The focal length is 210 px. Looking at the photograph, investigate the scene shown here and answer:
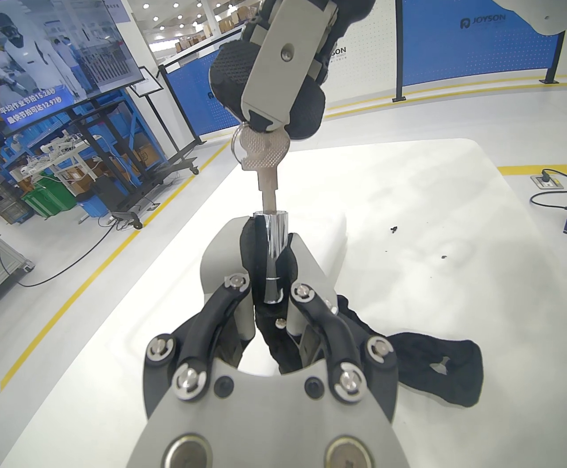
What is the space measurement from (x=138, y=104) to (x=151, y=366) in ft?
11.383

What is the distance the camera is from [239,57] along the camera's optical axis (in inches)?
3.63

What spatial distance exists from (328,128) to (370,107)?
0.645 meters

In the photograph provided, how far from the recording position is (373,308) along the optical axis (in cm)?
24.0

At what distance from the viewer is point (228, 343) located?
3.16 inches

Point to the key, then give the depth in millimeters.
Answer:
(265, 153), 104 millimeters

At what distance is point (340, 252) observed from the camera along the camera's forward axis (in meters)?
0.313

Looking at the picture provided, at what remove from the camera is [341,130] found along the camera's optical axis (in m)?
2.214

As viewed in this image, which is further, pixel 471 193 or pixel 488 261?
pixel 471 193

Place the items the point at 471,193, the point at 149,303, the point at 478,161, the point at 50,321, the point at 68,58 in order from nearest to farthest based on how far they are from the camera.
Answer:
the point at 149,303 < the point at 471,193 < the point at 478,161 < the point at 50,321 < the point at 68,58

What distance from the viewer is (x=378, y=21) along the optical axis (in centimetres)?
195.1

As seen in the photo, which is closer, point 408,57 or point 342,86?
point 408,57

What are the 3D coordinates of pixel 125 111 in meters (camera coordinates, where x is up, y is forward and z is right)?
(1.494, 2.407, -1.733)

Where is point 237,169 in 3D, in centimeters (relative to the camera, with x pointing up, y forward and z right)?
(20.6, 63.6, -10.0)

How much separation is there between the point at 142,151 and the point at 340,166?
3006 mm

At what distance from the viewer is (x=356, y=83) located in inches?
95.47

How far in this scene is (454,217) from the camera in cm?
30.4

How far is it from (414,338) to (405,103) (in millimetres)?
2965

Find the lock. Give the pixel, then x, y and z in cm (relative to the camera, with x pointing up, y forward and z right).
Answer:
(270,234), at (0.1, 10.8, 0.0)
